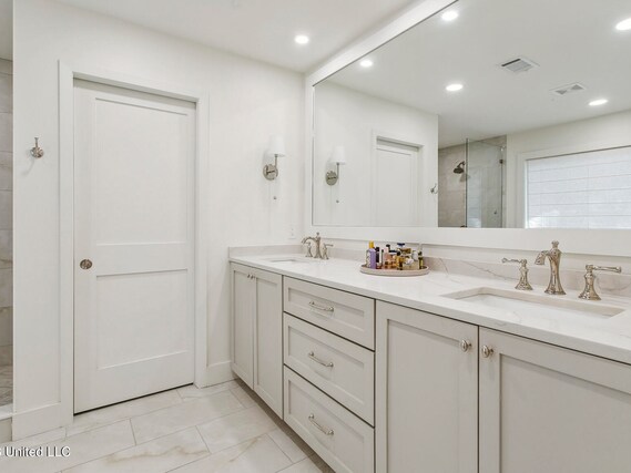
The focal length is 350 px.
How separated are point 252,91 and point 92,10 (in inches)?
39.6

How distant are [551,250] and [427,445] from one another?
2.68ft

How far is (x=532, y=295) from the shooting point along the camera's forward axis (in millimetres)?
1254

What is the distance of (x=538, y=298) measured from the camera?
1235 millimetres

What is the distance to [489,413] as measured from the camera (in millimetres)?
902

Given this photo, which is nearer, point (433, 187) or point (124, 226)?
point (433, 187)

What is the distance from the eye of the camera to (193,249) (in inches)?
96.4

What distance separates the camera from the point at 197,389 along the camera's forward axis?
7.86 feet

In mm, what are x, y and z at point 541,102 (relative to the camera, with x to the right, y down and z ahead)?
(928, -550, 1415)

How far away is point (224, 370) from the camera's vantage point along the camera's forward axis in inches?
98.2

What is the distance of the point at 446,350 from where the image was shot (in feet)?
3.36

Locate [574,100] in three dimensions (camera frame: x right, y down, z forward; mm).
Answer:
(991, -521, 1314)

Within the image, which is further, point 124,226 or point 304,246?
point 304,246

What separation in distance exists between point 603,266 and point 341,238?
5.09ft

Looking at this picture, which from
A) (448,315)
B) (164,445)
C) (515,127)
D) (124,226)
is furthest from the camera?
(124,226)

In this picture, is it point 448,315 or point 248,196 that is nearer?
point 448,315

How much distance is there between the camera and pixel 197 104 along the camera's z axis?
7.94 feet

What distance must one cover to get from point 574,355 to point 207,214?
7.07ft

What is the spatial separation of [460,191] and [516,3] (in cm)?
81

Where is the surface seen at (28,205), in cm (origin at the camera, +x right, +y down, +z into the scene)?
(-150, -16, 190)

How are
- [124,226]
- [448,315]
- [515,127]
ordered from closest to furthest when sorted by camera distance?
[448,315]
[515,127]
[124,226]

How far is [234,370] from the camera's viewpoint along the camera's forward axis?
2.47m

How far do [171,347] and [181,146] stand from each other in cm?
135
